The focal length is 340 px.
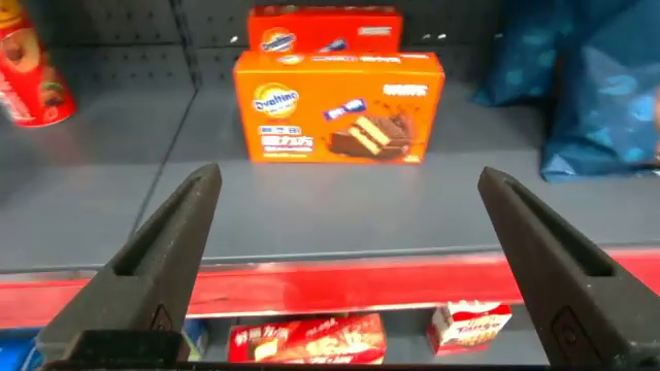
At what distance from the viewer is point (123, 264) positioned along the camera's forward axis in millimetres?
79

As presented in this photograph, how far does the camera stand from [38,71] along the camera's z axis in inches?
14.53

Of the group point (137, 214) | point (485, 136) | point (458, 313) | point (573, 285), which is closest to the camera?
point (573, 285)

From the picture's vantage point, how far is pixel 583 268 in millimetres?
82

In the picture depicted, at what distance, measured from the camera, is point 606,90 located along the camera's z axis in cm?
30.2

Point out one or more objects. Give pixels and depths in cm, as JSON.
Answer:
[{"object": "blue bag", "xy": [604, 88], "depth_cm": 30.3}, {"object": "orange boxes", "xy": [337, 106], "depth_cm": 29.9}]

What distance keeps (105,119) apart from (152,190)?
0.157 metres

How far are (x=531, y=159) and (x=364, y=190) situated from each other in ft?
0.601

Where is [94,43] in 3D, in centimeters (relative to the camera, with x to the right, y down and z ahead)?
(-29.9, -17.9, 42.3)

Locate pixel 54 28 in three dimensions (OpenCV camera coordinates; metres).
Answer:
(-0.337, -0.191, 0.408)

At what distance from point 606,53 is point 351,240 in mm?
283

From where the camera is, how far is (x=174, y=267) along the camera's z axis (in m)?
0.086

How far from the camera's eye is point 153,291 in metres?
0.074

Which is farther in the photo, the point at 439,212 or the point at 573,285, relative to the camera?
the point at 439,212

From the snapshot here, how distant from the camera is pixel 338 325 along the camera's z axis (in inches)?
20.27

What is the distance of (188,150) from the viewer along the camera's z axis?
0.358m

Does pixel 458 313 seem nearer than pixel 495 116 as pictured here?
No

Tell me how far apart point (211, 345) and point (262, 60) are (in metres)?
0.501
